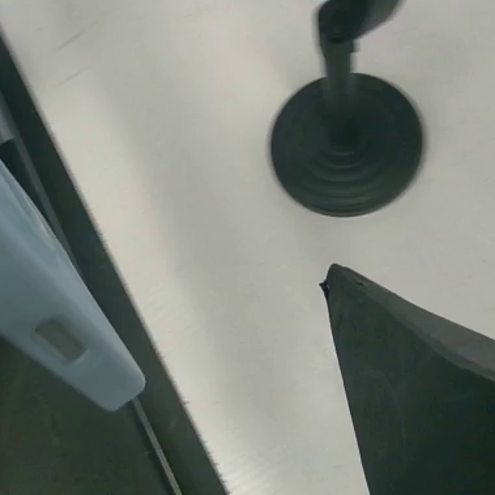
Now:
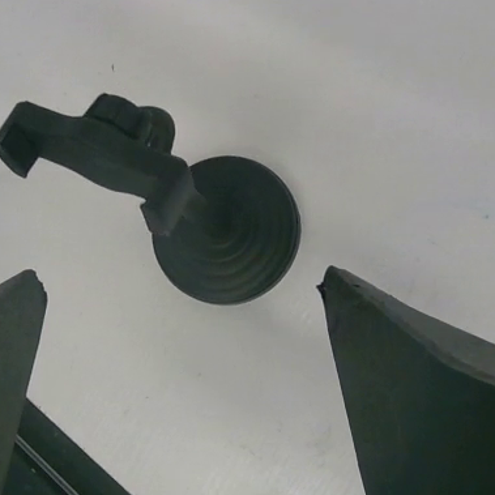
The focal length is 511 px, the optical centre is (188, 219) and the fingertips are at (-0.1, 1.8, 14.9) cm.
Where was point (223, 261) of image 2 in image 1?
[332, 168]
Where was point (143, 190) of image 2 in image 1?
out of view
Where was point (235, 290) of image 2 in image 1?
[330, 198]
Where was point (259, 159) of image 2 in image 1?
[411, 94]
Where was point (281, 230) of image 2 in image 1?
[403, 163]
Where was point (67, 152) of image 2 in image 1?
out of view
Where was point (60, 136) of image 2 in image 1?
out of view
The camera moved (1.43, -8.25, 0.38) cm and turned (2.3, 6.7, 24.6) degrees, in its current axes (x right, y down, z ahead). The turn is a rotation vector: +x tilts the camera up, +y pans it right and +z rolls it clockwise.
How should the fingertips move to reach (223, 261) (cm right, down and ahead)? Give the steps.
In image 1: (332, 168)
Lens distortion: small
Corrected for the turn = (332, 168) rotated by (-2.3, -6.7, -24.6) degrees = (242, 148)
Parallax in y = 148 - 261 = -113 px
Pixels from centre = 148 - 219 = -71 px
Depth = (focal length × move down - pixels from centre × move ahead) / parallax = (511 × (-8.25) - (-71) × 0.38) / (-113) = (-4215.75 - (-26.98)) / (-113) = -4188.77 / (-113) = 37.1 cm
Right of the camera = (x - centre x) × depth / focal length = (223 - 188) × 37.1 / 511 = 2.5 cm
Down from the camera = (y - centre y) × depth / focal length = (261 - 219) × 37.1 / 511 = 3.0 cm
From the fingertips = (right, down, depth) - fingertips = (2.5, 3.0, 37.1) - (-0.1, 1.8, 14.9) = (2.6, 1.2, 22.2) cm
Is that point where the fingertips would close? no
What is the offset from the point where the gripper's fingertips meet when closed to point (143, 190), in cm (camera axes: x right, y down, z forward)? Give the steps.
In image 1: out of view, so can't triangulate
Estimated depth ≈ 18.6 cm
Right of the camera = (x - centre x) × depth / focal length = (143 - 188) × 18.6 / 511 = -1.6 cm
Down from the camera = (y - centre y) × depth / focal length = (190 - 219) × 18.6 / 511 = -1.1 cm
From the fingertips = (right, down, depth) - fingertips = (-1.6, -1.1, 18.6) - (-0.1, 1.8, 14.9) = (-1.5, -2.9, 3.7) cm
Is that point where the fingertips would close? no
